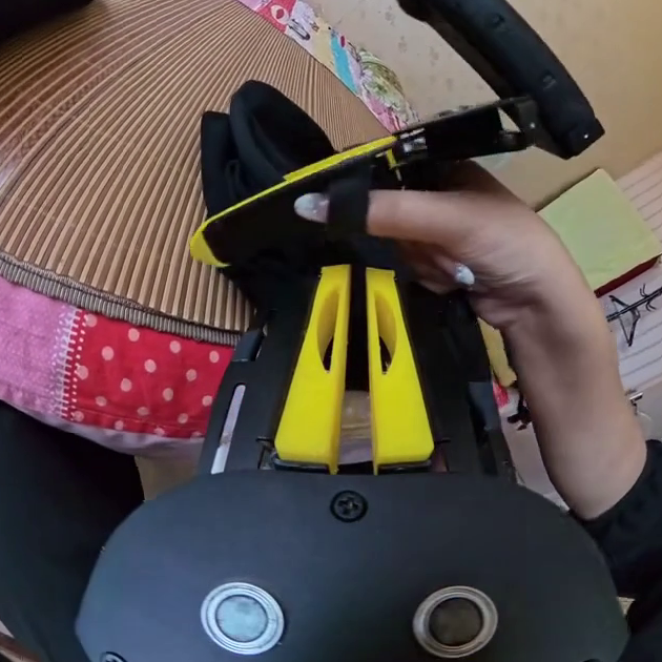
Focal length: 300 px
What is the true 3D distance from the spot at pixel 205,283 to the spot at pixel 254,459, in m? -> ~0.210 metres.
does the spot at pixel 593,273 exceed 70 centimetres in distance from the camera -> Yes.
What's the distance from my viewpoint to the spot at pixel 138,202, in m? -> ~0.217 metres.
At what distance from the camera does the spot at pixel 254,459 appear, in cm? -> ~6.7 centimetres.
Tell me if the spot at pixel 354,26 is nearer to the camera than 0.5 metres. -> No.
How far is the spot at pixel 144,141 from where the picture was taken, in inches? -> ~9.1 inches.
